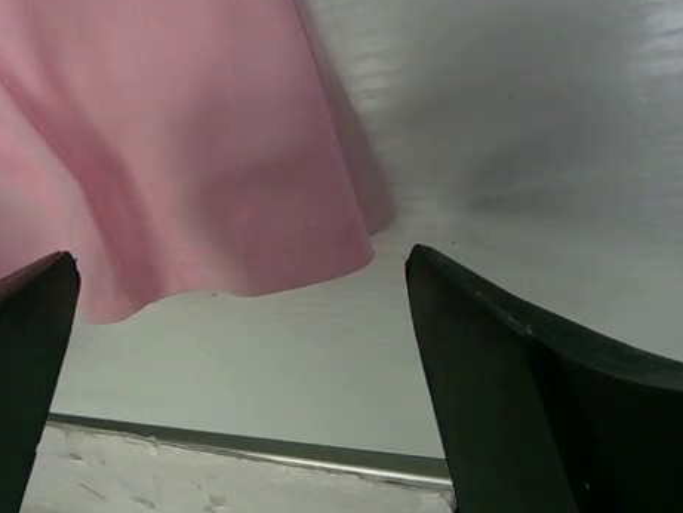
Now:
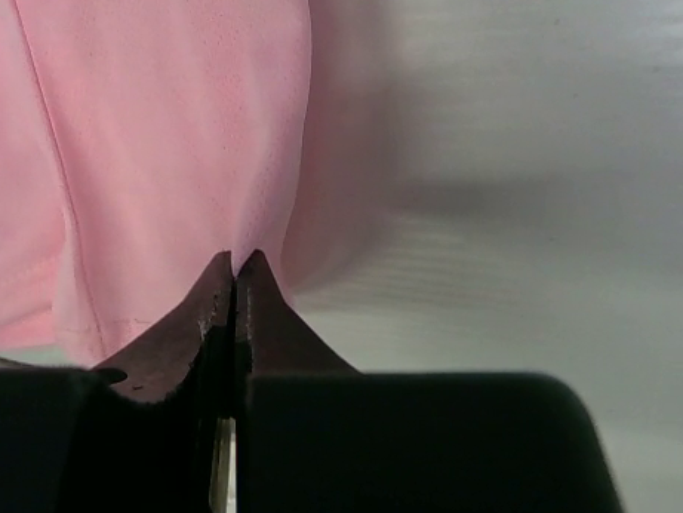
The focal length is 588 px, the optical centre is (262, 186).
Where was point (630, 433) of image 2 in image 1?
hidden
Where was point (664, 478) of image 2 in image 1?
hidden
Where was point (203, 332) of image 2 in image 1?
on the gripper
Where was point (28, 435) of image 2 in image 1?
on the gripper
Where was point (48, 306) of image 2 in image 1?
hidden
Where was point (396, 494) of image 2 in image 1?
on the gripper
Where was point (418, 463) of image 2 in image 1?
on the gripper
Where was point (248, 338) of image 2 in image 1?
on the gripper
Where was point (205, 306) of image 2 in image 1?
on the gripper
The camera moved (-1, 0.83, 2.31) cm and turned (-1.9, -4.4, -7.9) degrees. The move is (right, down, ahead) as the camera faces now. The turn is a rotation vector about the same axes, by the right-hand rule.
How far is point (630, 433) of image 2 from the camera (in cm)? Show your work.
Same point in image 1: hidden, so can't triangulate
Depth ≈ 16.0 cm
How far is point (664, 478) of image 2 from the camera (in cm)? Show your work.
Same point in image 1: hidden, so can't triangulate
Depth ≈ 16.1 cm
